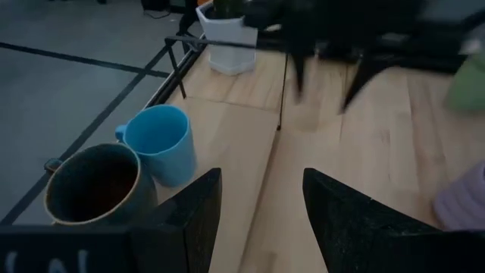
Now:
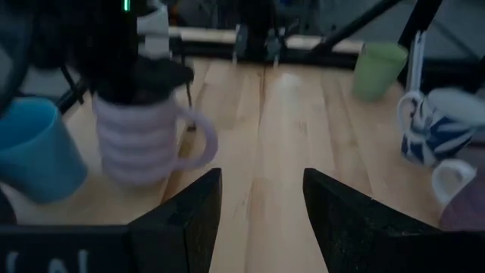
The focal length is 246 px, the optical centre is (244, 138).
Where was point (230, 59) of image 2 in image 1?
[313, 56]
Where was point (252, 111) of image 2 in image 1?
[334, 115]
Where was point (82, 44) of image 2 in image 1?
moved
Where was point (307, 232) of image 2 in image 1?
hidden
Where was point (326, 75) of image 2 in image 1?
[414, 78]
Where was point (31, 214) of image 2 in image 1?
[161, 194]
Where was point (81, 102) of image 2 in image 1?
[185, 97]
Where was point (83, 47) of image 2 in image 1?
moved
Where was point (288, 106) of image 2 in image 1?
[371, 112]
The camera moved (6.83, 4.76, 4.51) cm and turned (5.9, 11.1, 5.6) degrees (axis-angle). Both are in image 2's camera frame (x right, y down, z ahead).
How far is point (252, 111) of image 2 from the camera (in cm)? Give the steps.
Same point in image 1: (334, 115)
Lens distortion: small
Without the rotation = (334, 115) rotated by (-5.9, -11.1, -5.6) degrees = (281, 135)
Shift in x = 281 - 252 = 29 px
Pixels from centre = 281 - 244 = 37 px
Depth = (focal length * move right - pixels from centre * move ahead) / shift = (246 * 6.83 - 37 * 4.51) / 29 = (1680.18 - 166.87) / 29 = 1513.31 / 29 = 52.2 cm
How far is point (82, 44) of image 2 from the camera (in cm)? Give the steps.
Same point in image 1: it moved, so can't triangulate
Depth ~ 19.7 cm
